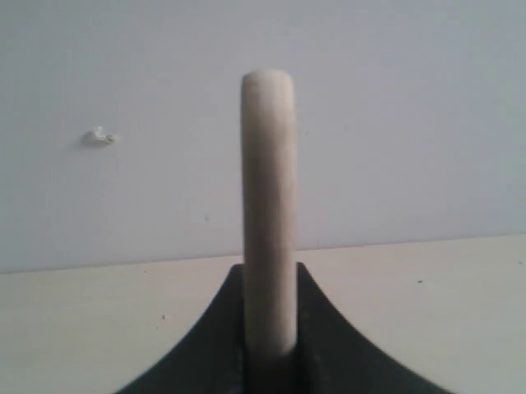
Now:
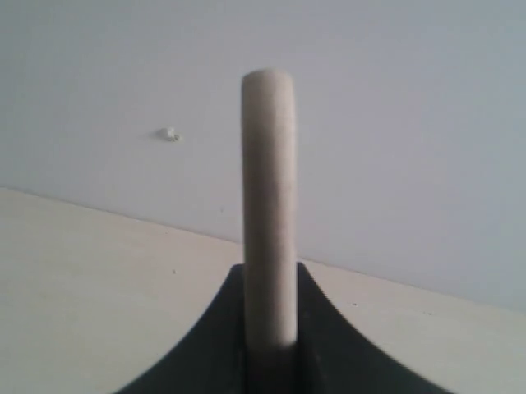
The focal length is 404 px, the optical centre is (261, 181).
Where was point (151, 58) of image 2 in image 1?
[34, 40]
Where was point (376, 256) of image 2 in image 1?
[423, 213]
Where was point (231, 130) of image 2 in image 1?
[176, 105]
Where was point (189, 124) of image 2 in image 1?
[119, 115]
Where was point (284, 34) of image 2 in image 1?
out of view
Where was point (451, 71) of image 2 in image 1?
out of view
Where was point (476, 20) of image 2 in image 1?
out of view
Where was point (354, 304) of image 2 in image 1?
[419, 282]
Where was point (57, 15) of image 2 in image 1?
out of view
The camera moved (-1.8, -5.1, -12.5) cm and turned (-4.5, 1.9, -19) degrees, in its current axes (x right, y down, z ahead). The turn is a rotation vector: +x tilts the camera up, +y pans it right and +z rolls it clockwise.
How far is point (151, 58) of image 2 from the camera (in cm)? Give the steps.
Match in image 1: (34, 40)
Lens distortion: small
Corrected for the turn = (34, 40) rotated by (4.5, -1.9, 19) degrees = (74, -72)
Disparity in y = -72 - 58 = -130 px
Pixels from centre = -72 - 181 = -253 px
Depth = (focal length × move down - pixels from centre × move ahead) / disparity = (404 × (-5.1) - (-253) × (-12.5)) / (-130) = (-2060.4 - 3162.5) / (-130) = -5222.9 / (-130) = 40.2 cm
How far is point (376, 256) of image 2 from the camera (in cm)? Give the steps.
Match in image 1: (423, 213)
Lens distortion: small
Corrected for the turn = (423, 213) rotated by (4.5, -1.9, 19) degrees = (393, 229)
Disparity in y = 229 - 256 = -27 px
Pixels from centre = 229 - 181 = 48 px
Depth = (focal length × move down - pixels from centre × move ahead) / disparity = (404 × (-5.1) - 48 × (-12.5)) / (-27) = (-2060.4 - (-600)) / (-27) = -1460.4 / (-27) = 54.1 cm
